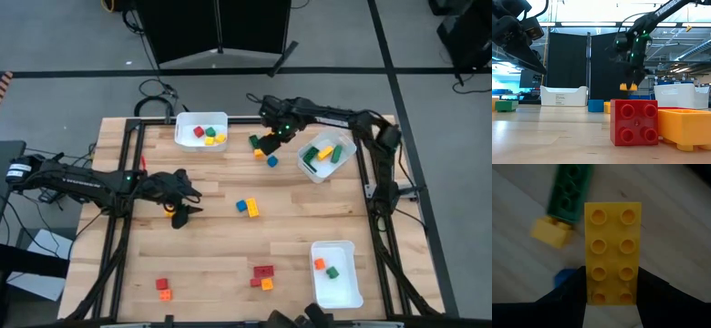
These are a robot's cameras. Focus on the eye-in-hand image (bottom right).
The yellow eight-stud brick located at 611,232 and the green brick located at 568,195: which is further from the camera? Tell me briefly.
The green brick sits farther back.
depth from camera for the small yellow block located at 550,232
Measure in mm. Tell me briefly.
Maybe 139 mm.
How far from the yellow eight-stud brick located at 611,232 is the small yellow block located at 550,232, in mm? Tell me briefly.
That's roughly 77 mm.
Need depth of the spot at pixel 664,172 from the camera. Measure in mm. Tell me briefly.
That's 160 mm.
